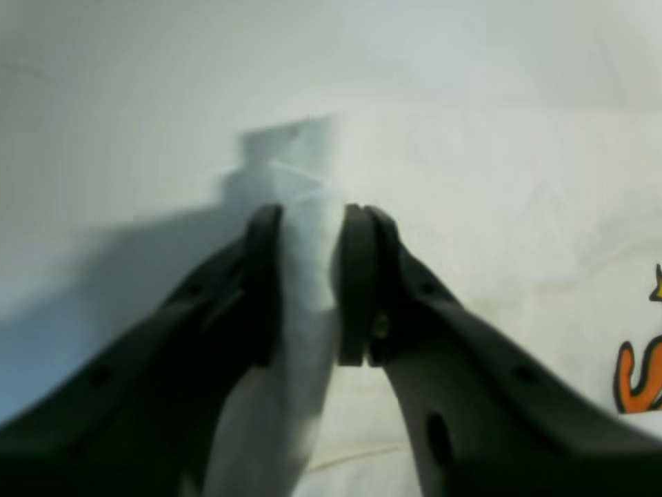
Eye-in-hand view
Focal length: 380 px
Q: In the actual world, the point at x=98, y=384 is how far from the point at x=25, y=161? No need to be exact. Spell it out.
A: Nine centimetres
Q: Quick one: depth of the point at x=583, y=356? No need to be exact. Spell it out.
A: Eighteen centimetres
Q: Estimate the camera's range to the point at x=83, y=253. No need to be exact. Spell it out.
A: Twelve centimetres
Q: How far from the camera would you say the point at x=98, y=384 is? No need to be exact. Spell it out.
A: Six centimetres
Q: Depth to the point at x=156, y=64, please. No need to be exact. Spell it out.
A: Thirteen centimetres
